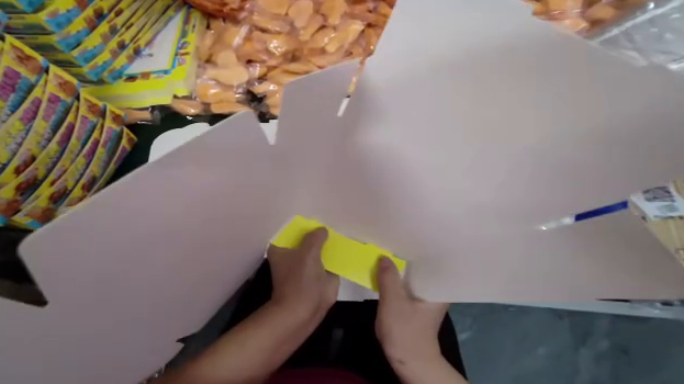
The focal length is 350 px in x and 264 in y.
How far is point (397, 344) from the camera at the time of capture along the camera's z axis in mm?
304

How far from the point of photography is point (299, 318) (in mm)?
303

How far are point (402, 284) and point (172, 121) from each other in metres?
0.434

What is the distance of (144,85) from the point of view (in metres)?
0.463

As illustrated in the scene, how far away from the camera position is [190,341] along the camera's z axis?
295 mm

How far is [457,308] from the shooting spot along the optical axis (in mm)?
1057

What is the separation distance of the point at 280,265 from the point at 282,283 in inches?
0.81

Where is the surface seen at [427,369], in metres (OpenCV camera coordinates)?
(0.068, 0.193, 0.304)

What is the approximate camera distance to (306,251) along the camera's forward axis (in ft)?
1.045

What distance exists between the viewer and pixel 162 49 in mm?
514

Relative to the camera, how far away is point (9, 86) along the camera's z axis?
258mm

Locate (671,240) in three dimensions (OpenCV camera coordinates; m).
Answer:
(0.345, 0.068, 0.419)

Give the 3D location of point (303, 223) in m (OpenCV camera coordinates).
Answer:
(-0.040, 0.042, 0.349)

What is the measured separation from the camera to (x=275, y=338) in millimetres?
295
